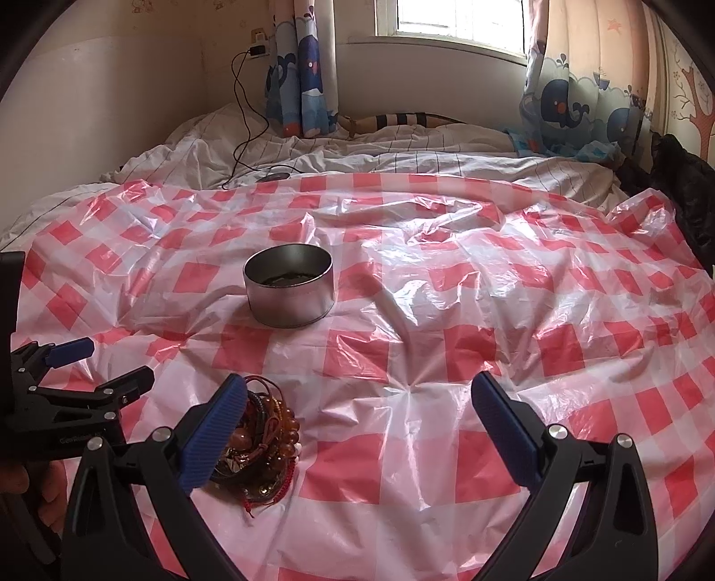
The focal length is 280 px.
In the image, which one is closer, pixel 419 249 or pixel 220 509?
pixel 220 509

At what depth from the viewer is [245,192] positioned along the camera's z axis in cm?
56.1

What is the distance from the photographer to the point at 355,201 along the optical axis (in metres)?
0.467

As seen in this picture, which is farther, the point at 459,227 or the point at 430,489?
the point at 459,227

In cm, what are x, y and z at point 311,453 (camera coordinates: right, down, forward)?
(-3.6, 11.6, 18.3)

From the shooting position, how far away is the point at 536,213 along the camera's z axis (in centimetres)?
47.1

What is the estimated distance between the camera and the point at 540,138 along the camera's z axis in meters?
0.670

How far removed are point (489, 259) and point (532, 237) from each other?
15.7 centimetres

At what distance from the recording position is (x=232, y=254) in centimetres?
35.5

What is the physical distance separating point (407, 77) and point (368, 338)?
3.377ft

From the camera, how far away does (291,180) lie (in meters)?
0.555

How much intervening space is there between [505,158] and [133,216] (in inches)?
35.14

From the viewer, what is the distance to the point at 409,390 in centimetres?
21.8

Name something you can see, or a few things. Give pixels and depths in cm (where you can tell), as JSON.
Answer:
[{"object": "plastic sheet", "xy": [447, 358], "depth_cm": 22.8}, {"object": "bed", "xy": [402, 161], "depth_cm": 64.3}, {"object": "cable", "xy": [253, 131]}, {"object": "tin", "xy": [289, 286], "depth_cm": 24.9}]

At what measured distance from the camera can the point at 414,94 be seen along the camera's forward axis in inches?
32.02

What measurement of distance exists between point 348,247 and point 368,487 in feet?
0.984

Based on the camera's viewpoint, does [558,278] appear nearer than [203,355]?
No

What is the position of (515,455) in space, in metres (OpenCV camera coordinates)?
(0.050, 0.050, 0.067)
